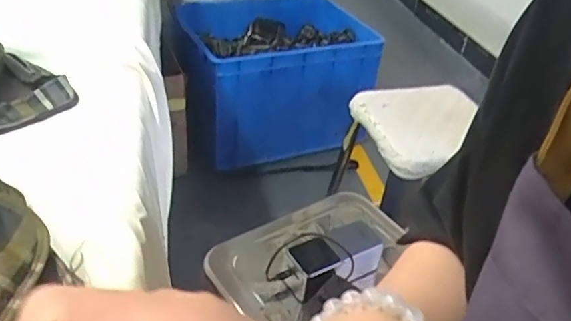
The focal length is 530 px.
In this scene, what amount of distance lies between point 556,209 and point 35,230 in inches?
11.89

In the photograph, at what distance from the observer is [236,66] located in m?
1.52

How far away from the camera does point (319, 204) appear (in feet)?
2.63

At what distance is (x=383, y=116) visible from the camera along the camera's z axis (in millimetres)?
1194

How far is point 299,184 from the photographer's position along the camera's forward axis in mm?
1765

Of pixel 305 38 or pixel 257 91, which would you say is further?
pixel 305 38

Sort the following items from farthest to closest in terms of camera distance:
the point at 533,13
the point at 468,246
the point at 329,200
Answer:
the point at 329,200 → the point at 468,246 → the point at 533,13

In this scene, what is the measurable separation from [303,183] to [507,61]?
149.4 centimetres

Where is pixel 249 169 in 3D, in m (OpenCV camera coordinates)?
(-0.122, 0.031, 1.775)

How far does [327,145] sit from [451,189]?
1.53 metres

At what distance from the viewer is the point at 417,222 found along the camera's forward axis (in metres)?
0.40

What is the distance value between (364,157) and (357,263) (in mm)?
1118

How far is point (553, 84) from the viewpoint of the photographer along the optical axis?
24.7cm

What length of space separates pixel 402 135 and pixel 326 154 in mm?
709

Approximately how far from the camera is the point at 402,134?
1159 millimetres

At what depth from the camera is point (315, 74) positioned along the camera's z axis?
5.543 ft

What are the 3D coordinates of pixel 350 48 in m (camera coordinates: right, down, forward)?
(0.205, -0.353, 1.652)

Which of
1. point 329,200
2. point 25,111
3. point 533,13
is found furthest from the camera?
point 329,200

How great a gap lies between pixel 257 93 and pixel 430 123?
59.1cm

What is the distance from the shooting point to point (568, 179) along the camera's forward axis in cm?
22.5

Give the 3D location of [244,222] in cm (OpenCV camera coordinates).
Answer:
(-13.4, 20.3, 173.6)

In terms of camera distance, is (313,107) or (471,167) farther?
(313,107)

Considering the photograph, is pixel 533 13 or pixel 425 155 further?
pixel 425 155
